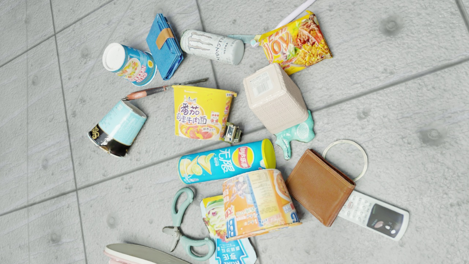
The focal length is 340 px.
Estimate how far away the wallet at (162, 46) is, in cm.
83.8
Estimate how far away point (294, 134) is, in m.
0.683
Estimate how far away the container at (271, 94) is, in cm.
66.9
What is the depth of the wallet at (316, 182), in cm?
65.3
